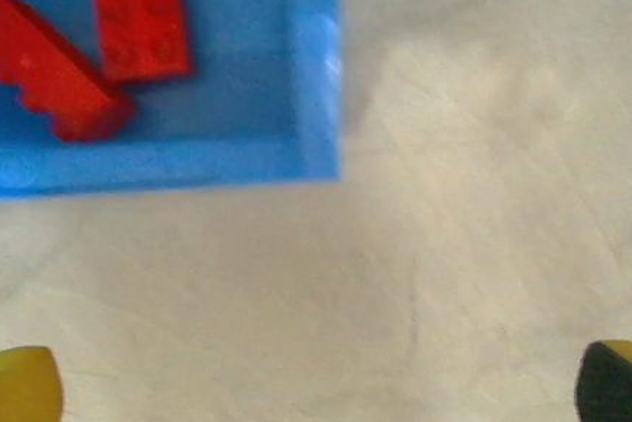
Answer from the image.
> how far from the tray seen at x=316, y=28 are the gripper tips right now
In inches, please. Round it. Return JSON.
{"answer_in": 3}
